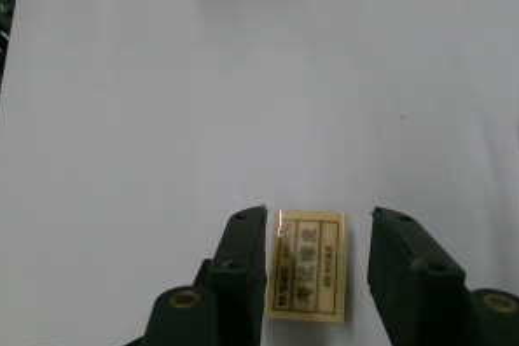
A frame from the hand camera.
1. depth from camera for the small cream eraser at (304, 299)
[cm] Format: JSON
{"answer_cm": 10.8}
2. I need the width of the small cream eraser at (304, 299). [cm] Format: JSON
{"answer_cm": 2.1}
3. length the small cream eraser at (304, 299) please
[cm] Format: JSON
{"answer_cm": 3.2}
